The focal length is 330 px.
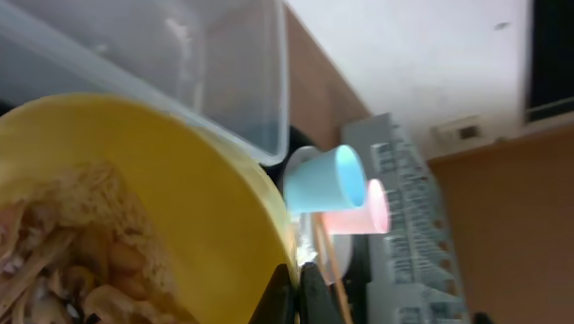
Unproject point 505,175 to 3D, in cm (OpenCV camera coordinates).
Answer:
(70.8, 4.4, 102.7)

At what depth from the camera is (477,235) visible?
99.9 cm

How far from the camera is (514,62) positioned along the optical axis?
0.74m

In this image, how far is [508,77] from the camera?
0.79 metres

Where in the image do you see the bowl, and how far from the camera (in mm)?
[189, 204], 130 mm

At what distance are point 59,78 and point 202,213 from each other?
0.297ft

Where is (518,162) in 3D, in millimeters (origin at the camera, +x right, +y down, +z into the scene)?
(749, 2, 1023)

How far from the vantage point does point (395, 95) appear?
2.803 ft

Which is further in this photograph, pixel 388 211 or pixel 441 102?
pixel 441 102

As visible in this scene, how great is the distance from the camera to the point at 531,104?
0.94 meters

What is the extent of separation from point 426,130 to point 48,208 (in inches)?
41.21

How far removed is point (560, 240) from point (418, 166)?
1.597 feet

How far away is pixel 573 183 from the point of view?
920 millimetres

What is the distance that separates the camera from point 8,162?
11.4 cm

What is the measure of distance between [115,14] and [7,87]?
0.15 meters

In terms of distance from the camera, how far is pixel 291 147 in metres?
0.45

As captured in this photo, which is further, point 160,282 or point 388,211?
point 388,211

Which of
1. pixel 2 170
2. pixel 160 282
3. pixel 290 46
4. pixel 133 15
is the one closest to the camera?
pixel 2 170
